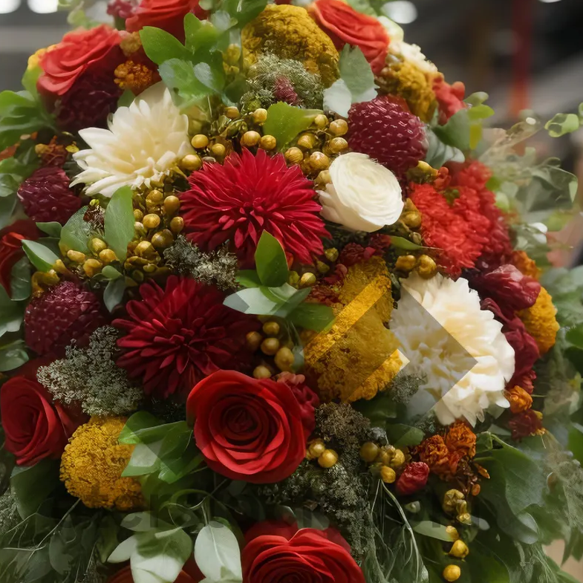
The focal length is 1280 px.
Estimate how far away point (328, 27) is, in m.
0.78
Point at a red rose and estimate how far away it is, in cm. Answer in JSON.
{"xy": [300, 575], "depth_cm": 68.3}
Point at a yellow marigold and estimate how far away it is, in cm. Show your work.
Position in the image: (356, 338)
Endpoints: (342, 400), (377, 258)
Apparent size = √((377 - 342)² + (400 - 258)²) = 146 px
True size ≈ 8.2 cm
Depth = focal length × true size / apparent size = 1280 × 8.2 / 146 = 71.9 cm
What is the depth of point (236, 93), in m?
0.76
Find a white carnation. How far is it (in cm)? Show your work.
Position in the image: (453, 345)
Endpoints: (416, 276), (485, 411)
Apparent size = √((485 - 416)² + (411 - 276)²) = 152 px
True size ≈ 8.7 cm
Depth = focal length × true size / apparent size = 1280 × 8.7 / 152 = 73.3 cm
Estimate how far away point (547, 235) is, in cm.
86.2
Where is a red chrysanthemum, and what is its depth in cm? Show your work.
Position in the image: (253, 207)
Endpoints: (182, 195), (321, 218)
Apparent size = √((321 - 182)² + (218 - 195)²) = 141 px
True size ≈ 7.8 cm
Depth = focal length × true size / apparent size = 1280 × 7.8 / 141 = 70.8 cm
